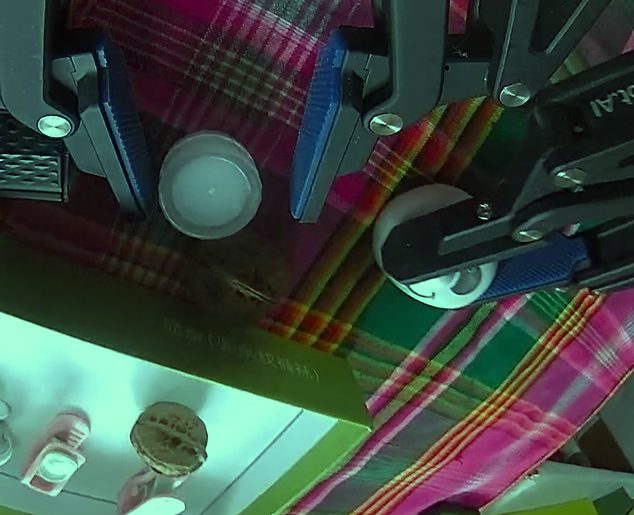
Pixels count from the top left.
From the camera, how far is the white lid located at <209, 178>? 11.2 cm
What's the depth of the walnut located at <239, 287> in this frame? 12.2 cm
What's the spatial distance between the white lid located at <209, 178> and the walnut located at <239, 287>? 3.2 cm
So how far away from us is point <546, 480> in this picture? 35.6 cm
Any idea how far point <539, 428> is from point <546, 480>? 14.6 cm
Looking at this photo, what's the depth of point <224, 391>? 17.1 cm
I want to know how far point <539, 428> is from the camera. 27.1 cm
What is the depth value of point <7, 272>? 10.1 cm
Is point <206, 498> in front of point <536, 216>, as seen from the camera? no
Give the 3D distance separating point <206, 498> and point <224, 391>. 8.9 cm
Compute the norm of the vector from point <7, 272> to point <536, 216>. 13.8 cm
